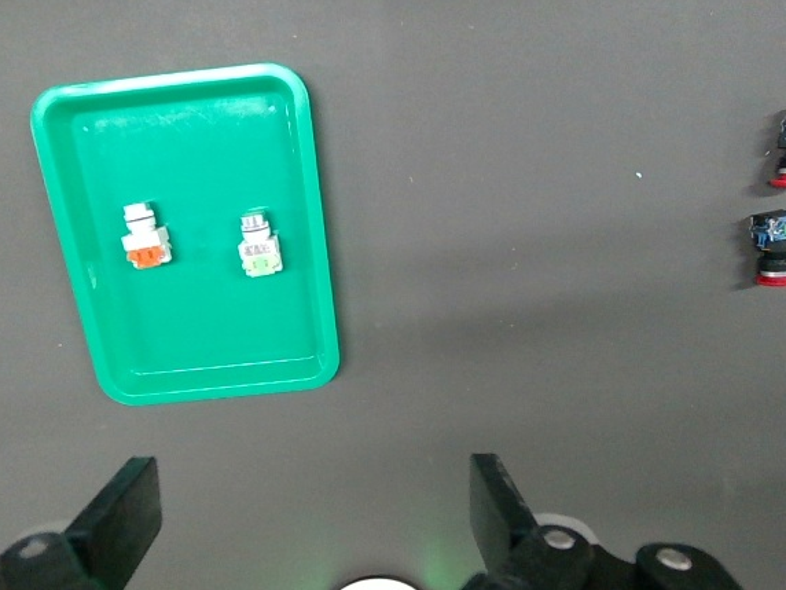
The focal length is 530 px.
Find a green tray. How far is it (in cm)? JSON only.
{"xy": [206, 146], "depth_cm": 53.2}
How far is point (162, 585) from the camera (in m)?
0.696
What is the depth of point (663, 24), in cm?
50.2
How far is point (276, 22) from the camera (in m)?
0.500
